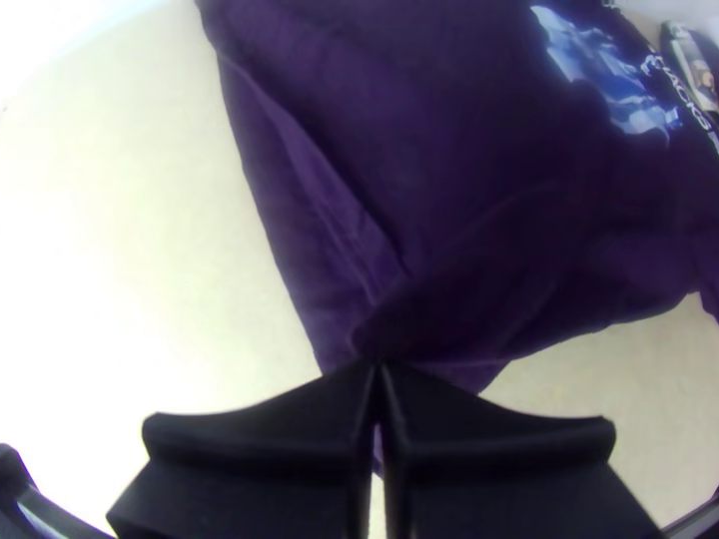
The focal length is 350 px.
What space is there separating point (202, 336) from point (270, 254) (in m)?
0.060

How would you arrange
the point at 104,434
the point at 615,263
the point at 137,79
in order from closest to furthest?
1. the point at 104,434
2. the point at 615,263
3. the point at 137,79

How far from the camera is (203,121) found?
0.678 feet

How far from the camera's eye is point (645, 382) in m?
0.179

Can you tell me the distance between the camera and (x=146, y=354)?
0.549 feet

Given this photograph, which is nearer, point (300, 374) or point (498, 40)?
point (300, 374)

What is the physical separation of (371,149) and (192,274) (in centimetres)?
12.8

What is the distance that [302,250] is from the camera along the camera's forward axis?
0.605ft

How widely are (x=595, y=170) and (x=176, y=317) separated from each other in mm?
298

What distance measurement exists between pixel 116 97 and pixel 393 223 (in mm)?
259

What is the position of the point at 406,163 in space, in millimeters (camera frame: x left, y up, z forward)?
(-28, 63, 195)

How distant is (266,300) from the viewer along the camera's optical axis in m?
0.180

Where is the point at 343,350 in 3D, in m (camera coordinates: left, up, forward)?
(0.009, -0.041, 0.172)

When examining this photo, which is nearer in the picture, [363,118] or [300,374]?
[300,374]

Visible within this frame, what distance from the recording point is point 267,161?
0.643ft

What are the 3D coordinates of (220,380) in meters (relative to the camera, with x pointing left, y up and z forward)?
(0.075, -0.059, 0.168)

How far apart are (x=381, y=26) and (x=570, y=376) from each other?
28.4cm

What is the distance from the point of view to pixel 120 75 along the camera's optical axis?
219mm

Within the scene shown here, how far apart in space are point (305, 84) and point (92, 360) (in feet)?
0.743

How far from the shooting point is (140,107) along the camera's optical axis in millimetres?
209

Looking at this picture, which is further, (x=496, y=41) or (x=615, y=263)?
(x=496, y=41)

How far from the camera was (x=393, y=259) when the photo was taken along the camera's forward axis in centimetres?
18.1

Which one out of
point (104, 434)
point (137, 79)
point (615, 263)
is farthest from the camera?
point (137, 79)
